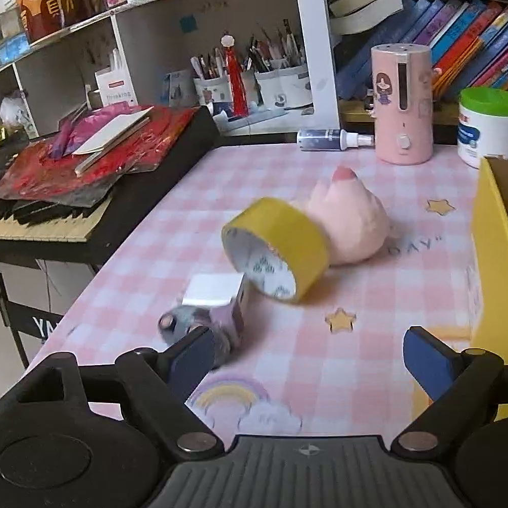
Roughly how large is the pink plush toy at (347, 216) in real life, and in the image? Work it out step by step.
True size ≈ 7.3 cm
Opposite edges: (330, 182), (368, 257)
Size in the image = √((368 - 330)² + (257 - 182)²) = 84 px
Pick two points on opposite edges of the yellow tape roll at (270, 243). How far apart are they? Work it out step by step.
True size ≈ 8.4 cm
Opposite edges: (239, 214), (315, 281)
Size in the image = √((315 - 239)² + (281 - 214)²) = 101 px
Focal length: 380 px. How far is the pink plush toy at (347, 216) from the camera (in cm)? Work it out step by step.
Depth = focal length × true size / size in the image = 380 × 7.3 / 84 = 33.0 cm
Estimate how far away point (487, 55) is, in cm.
52.1
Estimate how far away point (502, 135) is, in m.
0.43
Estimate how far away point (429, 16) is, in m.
0.51
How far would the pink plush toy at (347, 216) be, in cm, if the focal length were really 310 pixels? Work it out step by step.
Depth = focal length × true size / size in the image = 310 × 7.3 / 84 = 26.9 cm
